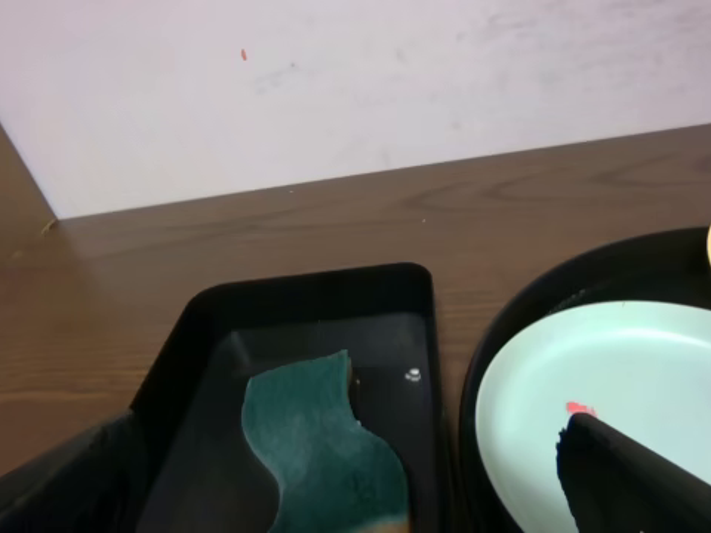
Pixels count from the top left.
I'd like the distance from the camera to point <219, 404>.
0.331 m
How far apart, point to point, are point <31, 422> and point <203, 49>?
0.408 m
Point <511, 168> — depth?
0.548 m
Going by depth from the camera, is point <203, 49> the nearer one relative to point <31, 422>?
no
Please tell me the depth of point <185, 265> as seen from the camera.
0.511 m
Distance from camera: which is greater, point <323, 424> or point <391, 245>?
point <391, 245>
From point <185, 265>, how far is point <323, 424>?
0.309 m
